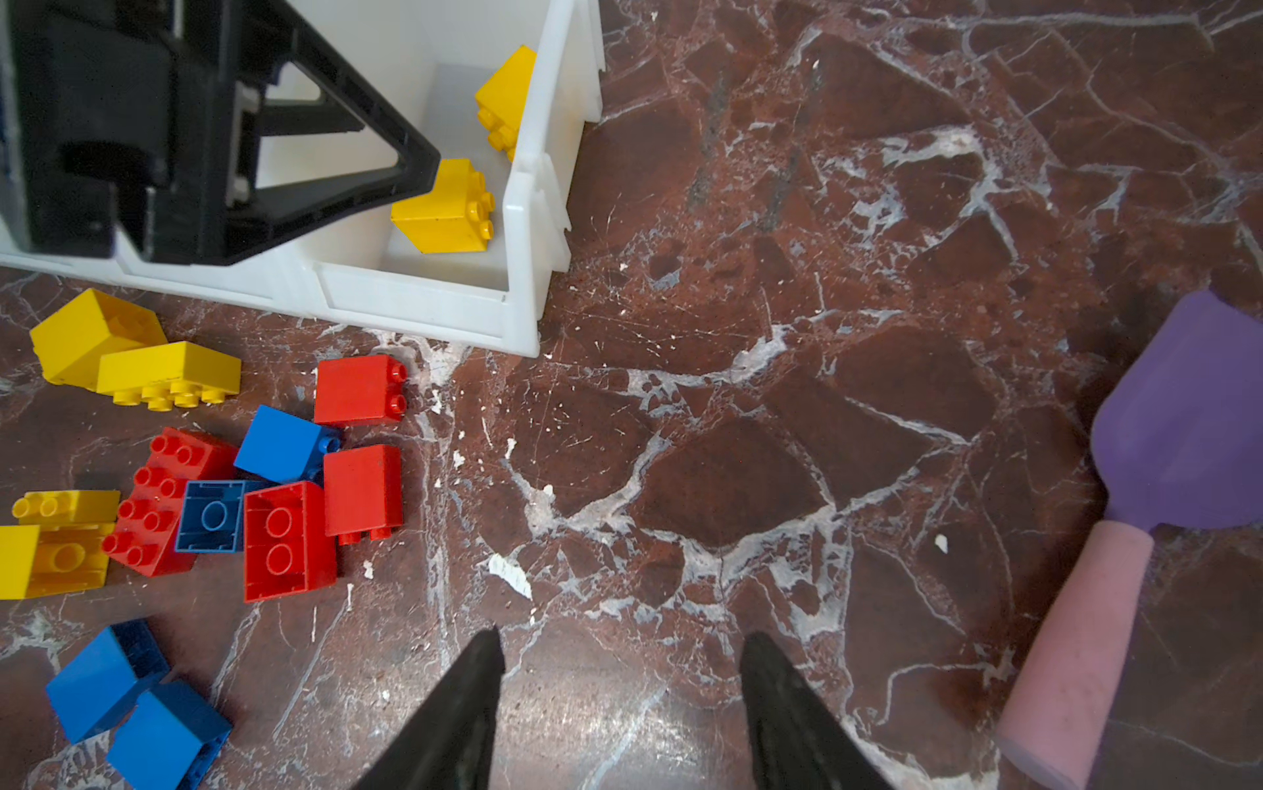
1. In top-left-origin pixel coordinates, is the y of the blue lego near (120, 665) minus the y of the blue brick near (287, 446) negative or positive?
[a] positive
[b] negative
a
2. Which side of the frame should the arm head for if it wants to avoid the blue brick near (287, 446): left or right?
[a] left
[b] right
b
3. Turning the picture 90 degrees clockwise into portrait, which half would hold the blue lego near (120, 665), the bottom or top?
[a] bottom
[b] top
b
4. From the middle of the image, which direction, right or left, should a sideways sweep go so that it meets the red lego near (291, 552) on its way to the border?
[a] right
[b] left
b
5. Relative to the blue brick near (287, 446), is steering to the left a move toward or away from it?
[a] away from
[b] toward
b
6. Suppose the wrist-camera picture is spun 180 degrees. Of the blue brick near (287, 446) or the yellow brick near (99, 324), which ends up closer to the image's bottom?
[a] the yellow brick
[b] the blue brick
a
